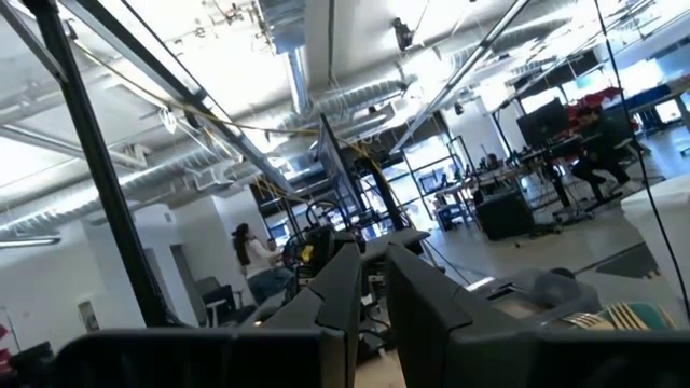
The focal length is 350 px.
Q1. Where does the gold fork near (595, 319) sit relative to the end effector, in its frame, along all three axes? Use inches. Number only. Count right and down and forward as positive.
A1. [10.9, 8.5, 8.9]

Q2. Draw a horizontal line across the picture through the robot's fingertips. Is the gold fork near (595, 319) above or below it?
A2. below

